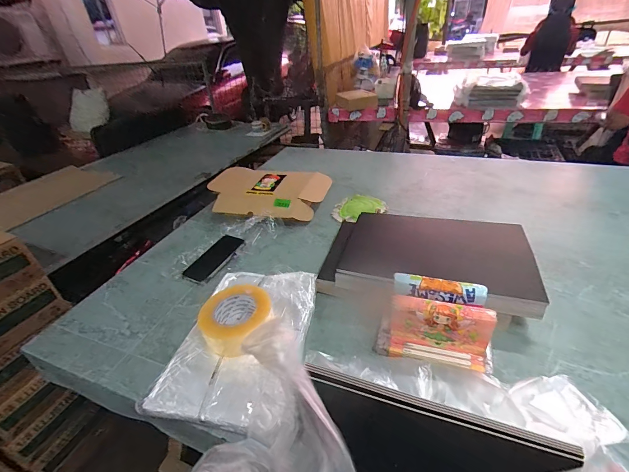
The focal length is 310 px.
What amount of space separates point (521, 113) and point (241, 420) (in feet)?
7.133

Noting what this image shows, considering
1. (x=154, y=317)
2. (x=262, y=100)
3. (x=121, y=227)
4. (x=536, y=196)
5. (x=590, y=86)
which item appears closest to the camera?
(x=154, y=317)

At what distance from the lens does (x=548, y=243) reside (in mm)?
760

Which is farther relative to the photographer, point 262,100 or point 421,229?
point 262,100

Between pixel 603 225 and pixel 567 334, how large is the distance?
0.453 m

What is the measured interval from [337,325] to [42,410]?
1.239 m

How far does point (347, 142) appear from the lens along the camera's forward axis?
2.798 meters

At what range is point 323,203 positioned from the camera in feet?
3.282

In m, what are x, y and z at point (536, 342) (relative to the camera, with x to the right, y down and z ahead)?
(0.392, 0.189, 0.540)

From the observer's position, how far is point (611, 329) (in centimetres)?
54.8

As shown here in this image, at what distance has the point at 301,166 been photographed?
5.014 feet

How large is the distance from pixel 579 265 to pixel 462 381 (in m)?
0.455

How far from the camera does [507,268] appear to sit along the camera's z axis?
0.602 metres

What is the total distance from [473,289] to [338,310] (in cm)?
27.0

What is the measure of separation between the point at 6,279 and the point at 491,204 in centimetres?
155.9

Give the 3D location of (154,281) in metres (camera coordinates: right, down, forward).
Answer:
(-0.409, 0.116, 0.802)

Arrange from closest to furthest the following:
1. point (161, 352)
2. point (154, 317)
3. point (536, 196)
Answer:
point (161, 352) < point (154, 317) < point (536, 196)

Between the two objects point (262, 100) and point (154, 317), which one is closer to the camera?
point (154, 317)

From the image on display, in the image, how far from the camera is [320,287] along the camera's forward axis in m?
0.679

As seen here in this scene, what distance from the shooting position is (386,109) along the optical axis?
2.151m

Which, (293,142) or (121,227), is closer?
(121,227)

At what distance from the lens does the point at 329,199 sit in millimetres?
1030

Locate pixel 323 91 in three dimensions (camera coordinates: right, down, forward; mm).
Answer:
(67, -1053, 2268)
